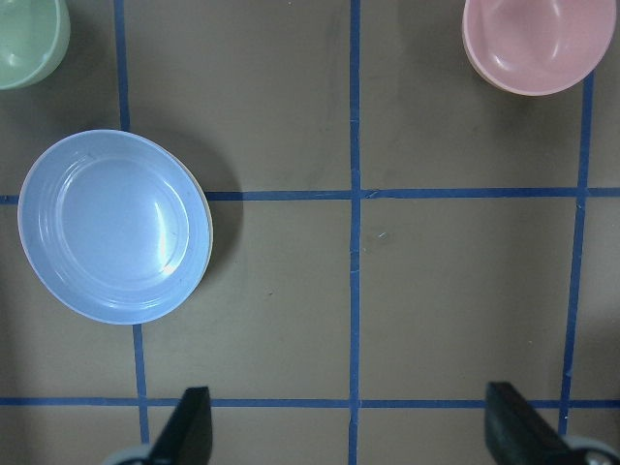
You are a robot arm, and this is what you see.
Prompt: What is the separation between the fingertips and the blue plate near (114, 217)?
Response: That's about 40.4 centimetres.

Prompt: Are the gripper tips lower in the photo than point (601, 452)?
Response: No.

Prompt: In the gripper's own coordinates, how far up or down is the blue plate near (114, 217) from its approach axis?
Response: Shift 3.7 centimetres up.

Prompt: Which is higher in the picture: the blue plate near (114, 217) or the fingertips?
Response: In the picture, the blue plate near (114, 217) appears higher than the fingertips.

